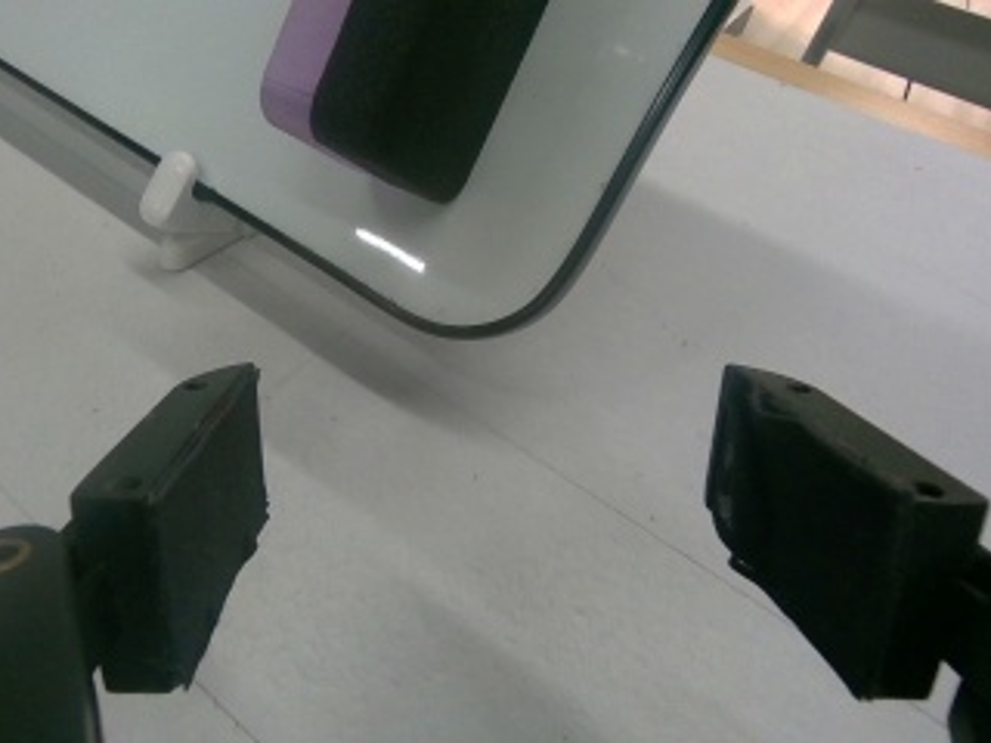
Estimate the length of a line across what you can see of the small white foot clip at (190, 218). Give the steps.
Physical span: about 3.1 cm
Edges: (162, 165), (210, 255)
Span in pixels = sqrt((210 - 162)^2 + (255 - 165)^2) = 102 px
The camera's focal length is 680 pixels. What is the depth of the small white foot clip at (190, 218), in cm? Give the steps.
Depth = focal length * physical span / span in pixels = 680 * 3.1 / 102 = 20.7 cm
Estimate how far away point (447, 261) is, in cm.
16.5
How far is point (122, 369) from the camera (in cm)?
18.2
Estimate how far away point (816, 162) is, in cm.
30.1
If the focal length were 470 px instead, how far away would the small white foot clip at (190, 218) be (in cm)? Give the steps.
Depth = focal length * physical span / span in pixels = 470 * 3.1 / 102 = 14.3 cm
